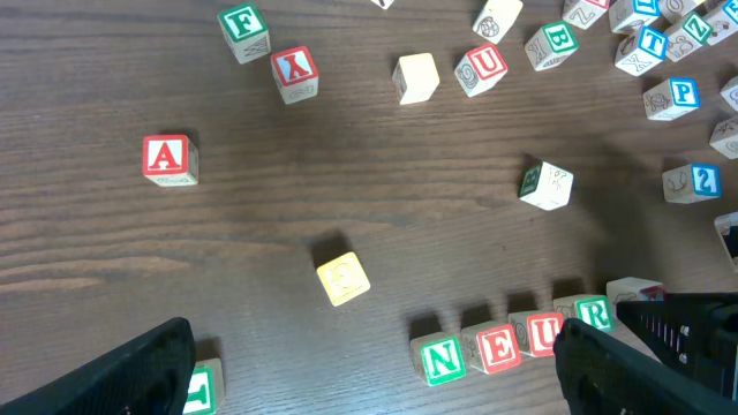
[request] What is the fingertip distance to the pale cube @ (547, 180)? No need to be exact. Reply in plain English.
[reply] Distance from the claw tips to the pale cube @ (547, 180) is estimated at 27 centimeters.
[request] How far ahead, along the approach direction, is the green-lettered cube @ (245, 29) from the gripper fingers? No need to be exact. Reply in plain English.
[reply] For the fingertips to be even with the green-lettered cube @ (245, 29), the arm must advance 26 centimeters.
[request] What's the straight-line gap from fingertip to the yellow-faced cube @ (344, 280)? No need to be exact. Reply in plain English.
[reply] From the end effector fingertips to the yellow-faced cube @ (344, 280) it is 18 centimeters.
